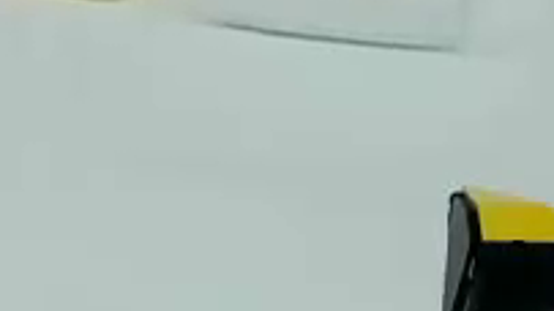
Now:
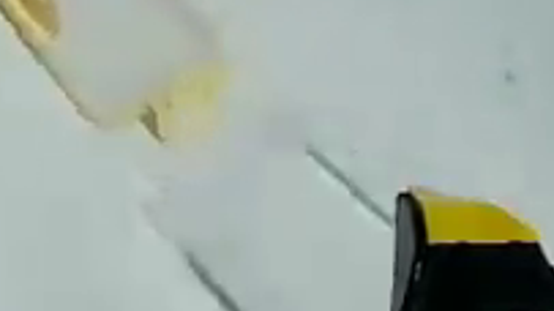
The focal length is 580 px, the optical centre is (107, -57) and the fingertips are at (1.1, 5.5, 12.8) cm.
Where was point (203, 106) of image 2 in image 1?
out of view
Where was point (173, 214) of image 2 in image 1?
[205, 9]
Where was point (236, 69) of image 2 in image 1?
out of view
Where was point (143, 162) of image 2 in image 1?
[157, 3]
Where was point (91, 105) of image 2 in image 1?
out of view
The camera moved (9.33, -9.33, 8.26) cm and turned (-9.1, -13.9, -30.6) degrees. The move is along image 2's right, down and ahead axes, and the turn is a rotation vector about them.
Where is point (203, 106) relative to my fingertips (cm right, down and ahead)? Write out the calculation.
Match in image 1: out of view, so can't triangulate
Depth ≈ 31.1 cm
Right of the camera ≈ 5.3 cm
Down from the camera ≈ 9.0 cm
From the fingertips = (right, down, depth) − fingertips = (5.3, 9.0, 31.1) − (1.1, 5.5, 12.8) = (4.2, 3.5, 18.3) cm
Would the fingertips close on that exact spot? no
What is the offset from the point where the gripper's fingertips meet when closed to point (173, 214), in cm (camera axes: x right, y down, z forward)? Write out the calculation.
Match in image 1: (205, 9)
Lens distortion: too large to triangulate
Depth ≈ 25.4 cm
Right of the camera ≈ 3.1 cm
Down from the camera ≈ 12.9 cm
From the fingertips = (right, down, depth) − fingertips = (3.1, 12.9, 25.4) − (1.1, 5.5, 12.8) = (2.0, 7.4, 12.6) cm
Would the fingertips close on that exact spot? no
